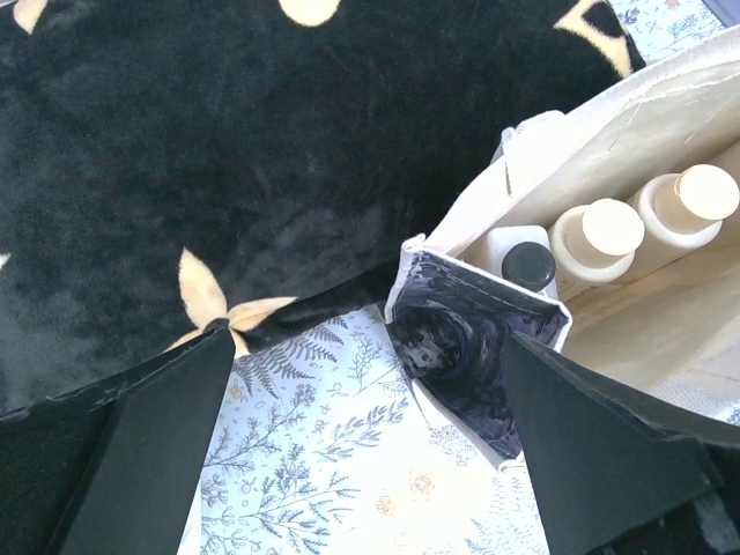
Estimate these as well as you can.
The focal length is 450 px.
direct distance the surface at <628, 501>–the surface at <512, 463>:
0.119 m
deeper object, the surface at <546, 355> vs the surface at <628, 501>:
the surface at <546, 355>
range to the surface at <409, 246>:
0.202 m
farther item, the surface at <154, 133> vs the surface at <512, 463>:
the surface at <154, 133>
